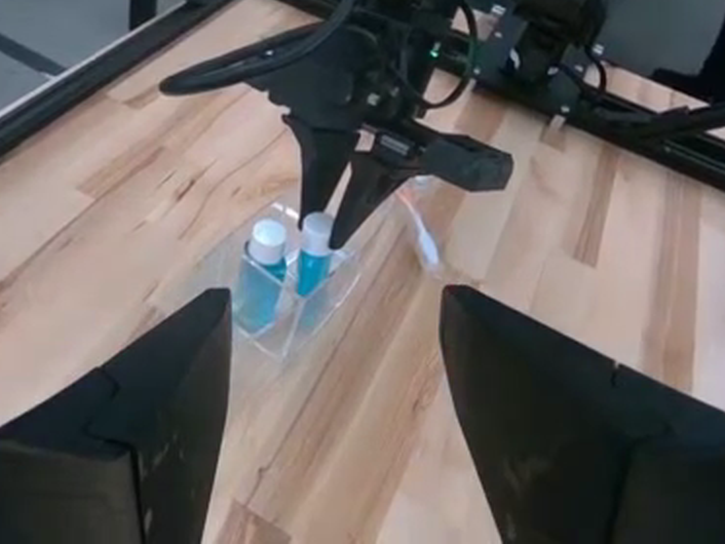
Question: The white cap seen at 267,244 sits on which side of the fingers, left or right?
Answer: left

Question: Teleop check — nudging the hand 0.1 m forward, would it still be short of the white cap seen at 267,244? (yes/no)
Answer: yes

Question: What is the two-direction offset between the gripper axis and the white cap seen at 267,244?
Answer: 0.023 m left and 0.106 m down

